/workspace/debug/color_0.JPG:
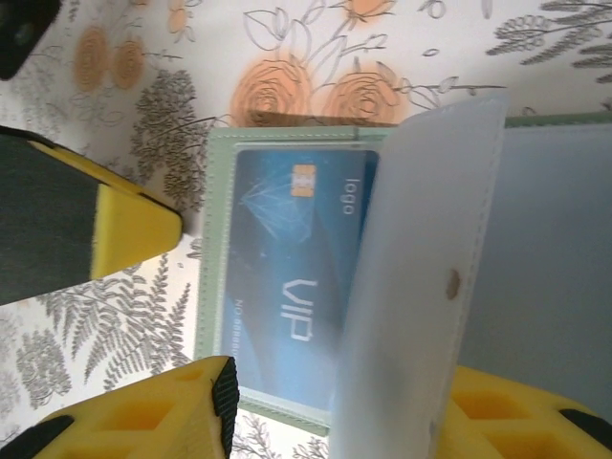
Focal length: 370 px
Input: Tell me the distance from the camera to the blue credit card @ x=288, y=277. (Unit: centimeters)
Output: 12.8 cm
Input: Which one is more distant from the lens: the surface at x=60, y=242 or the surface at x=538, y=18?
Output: The surface at x=60, y=242
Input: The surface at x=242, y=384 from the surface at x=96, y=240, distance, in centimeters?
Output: 7.4 cm
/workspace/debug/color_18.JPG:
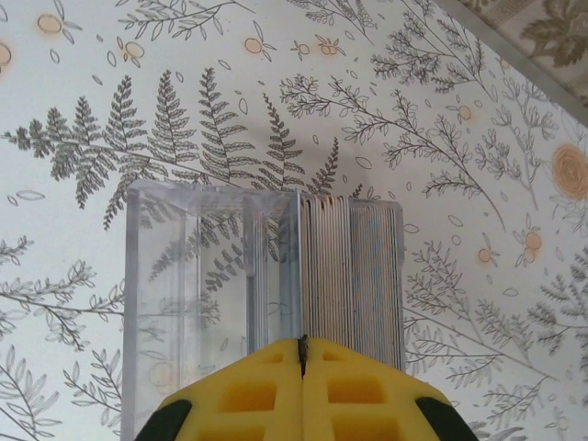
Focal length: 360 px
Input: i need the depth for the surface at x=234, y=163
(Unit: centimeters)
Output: 17.2 cm
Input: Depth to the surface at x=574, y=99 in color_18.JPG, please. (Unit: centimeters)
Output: 28.4 cm
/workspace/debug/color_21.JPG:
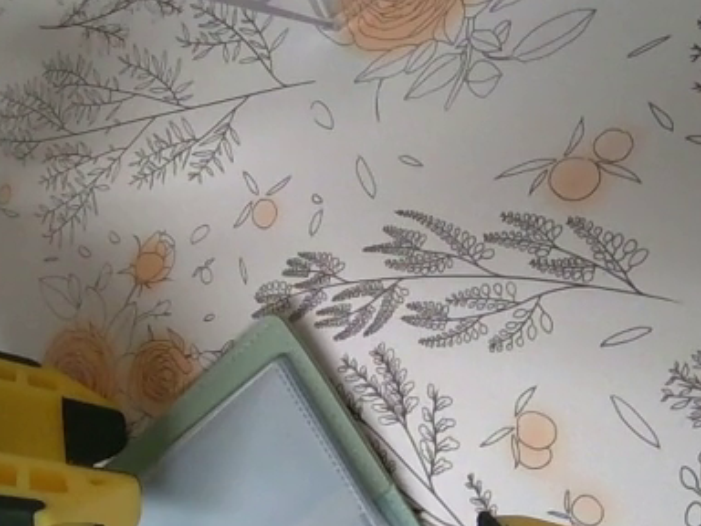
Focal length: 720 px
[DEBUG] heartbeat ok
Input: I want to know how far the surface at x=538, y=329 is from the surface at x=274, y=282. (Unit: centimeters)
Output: 7.8 cm
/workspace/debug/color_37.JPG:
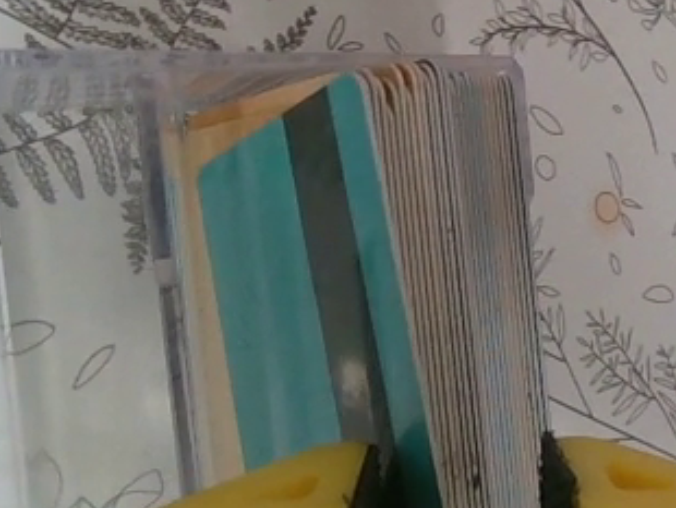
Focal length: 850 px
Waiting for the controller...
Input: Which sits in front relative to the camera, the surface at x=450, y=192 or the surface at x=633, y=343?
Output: The surface at x=450, y=192
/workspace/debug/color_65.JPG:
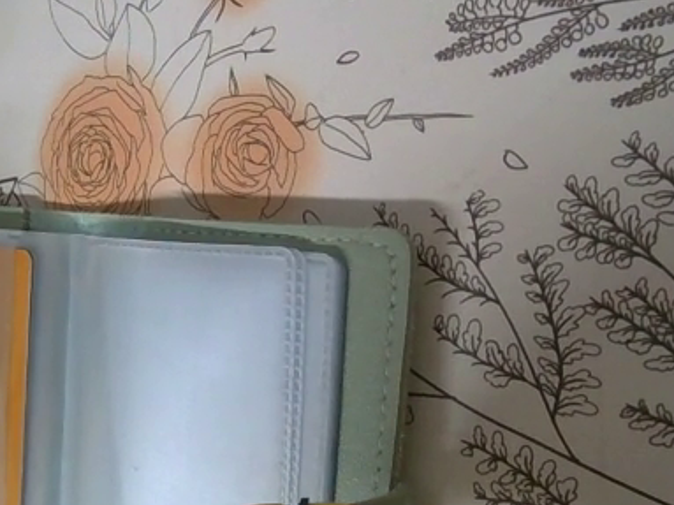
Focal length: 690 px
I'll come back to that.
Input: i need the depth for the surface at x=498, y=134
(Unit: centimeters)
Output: 11.3 cm
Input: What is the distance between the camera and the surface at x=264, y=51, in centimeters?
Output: 13.4 cm
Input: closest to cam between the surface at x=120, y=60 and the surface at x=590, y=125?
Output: The surface at x=590, y=125
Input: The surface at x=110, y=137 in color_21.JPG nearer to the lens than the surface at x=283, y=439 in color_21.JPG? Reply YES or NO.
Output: NO
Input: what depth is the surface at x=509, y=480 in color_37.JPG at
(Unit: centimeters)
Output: 9.7 cm
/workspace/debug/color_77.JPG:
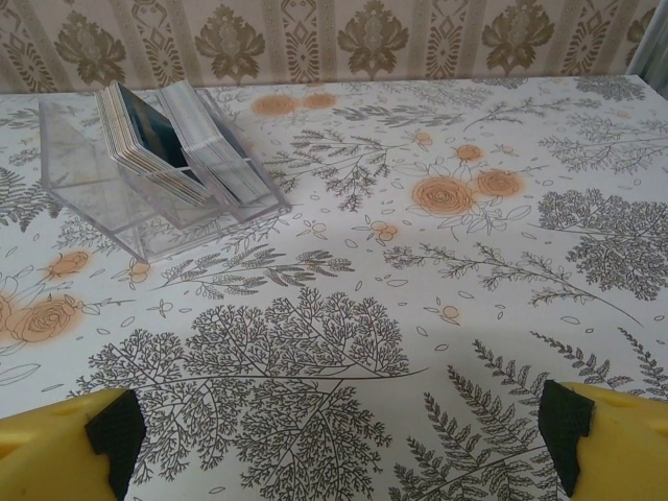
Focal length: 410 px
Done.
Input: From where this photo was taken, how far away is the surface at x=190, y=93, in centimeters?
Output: 25.7 cm
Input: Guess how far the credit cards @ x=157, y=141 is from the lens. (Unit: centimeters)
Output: 22.6 cm
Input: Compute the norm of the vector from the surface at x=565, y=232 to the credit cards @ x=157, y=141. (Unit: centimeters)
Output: 24.4 cm
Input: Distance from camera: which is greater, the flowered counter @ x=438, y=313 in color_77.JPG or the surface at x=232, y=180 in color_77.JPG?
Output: The surface at x=232, y=180 in color_77.JPG
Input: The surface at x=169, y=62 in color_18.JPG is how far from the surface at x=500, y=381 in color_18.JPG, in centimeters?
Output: 25.0 cm
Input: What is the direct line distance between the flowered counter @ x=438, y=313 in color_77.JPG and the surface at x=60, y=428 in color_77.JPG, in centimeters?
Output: 17.0 cm
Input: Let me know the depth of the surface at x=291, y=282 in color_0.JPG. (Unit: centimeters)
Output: 12.7 cm
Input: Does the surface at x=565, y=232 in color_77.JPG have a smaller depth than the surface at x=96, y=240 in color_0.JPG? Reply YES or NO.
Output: NO
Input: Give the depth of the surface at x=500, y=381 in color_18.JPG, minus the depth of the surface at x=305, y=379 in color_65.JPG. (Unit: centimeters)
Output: 9.1 cm
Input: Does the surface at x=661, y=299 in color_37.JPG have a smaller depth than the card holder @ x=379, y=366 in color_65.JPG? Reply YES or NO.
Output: NO
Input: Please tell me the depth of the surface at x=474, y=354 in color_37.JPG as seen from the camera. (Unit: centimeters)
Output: 9.4 cm
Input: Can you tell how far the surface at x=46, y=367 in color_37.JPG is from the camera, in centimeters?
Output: 15.2 cm
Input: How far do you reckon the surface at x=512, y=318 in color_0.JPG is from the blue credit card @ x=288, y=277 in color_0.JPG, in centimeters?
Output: 6.9 cm
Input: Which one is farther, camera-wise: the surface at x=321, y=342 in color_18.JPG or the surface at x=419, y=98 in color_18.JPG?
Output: The surface at x=419, y=98 in color_18.JPG
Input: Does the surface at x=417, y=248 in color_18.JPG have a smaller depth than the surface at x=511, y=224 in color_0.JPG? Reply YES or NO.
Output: NO
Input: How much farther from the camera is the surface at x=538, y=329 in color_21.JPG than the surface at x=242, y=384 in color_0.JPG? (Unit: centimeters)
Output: 3.9 cm
